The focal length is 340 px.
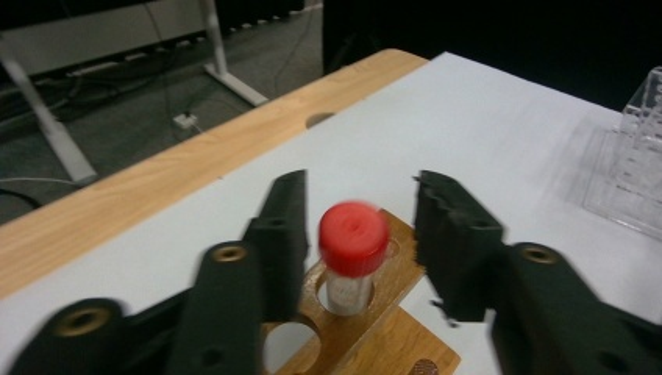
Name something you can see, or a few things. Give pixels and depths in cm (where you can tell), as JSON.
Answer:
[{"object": "clear plastic rack", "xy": [633, 177]}, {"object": "brown wooden rack", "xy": [391, 344], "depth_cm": 18.9}, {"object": "red-capped clear tube", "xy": [353, 253]}]

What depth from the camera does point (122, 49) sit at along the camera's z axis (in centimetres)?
137.1

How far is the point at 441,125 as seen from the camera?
372 mm

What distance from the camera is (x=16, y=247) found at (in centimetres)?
26.5

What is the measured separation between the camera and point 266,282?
8.1 centimetres

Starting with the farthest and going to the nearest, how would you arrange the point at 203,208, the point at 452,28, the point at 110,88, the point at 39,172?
the point at 110,88, the point at 39,172, the point at 452,28, the point at 203,208

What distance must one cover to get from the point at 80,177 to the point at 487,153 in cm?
128.6

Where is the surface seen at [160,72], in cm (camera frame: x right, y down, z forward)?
(-88.1, -59.5, 173.7)

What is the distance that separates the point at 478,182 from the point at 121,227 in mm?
314

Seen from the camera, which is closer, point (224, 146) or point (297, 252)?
point (297, 252)

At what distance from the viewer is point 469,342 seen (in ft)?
0.672

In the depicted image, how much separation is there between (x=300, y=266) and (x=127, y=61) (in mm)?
2148

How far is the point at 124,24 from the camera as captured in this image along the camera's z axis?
1.320 metres

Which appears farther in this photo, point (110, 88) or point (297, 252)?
point (110, 88)

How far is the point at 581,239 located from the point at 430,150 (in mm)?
146

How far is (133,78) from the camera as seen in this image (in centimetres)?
168.2

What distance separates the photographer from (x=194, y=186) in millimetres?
321

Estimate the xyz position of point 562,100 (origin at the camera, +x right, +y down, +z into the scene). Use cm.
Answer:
(29.1, -11.0, 42.2)
